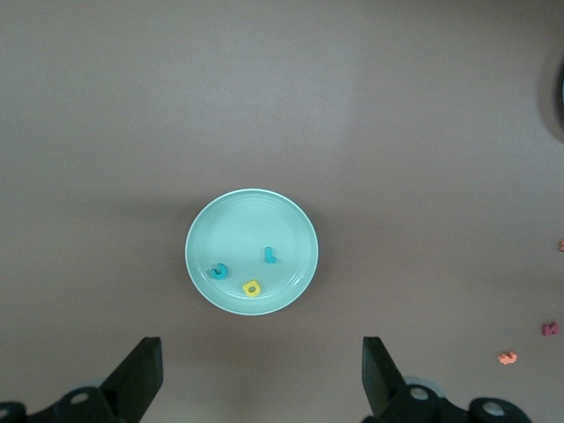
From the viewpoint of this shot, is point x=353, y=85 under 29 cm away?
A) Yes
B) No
B) No
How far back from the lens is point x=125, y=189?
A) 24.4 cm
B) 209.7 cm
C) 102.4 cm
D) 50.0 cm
D) 50.0 cm
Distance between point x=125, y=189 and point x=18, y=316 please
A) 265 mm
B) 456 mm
A) 265 mm
